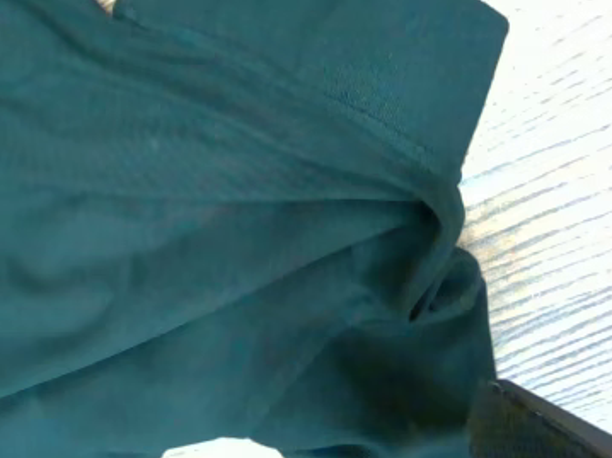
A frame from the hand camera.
Input: So how far away from us is the spot at pixel <539, 138> in this picture? (in inches) Answer in JSON.
Output: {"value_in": 10.5}
Input: how far away is the spot at pixel <391, 312> from the spot at pixel <4, 244>
(in inches) Answer in JSON.
Output: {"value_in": 8.4}
Input: Compute the depth of the spot at pixel <611, 314> in camera coordinates. (in inches) Answer in JSON.
Output: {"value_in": 10.6}
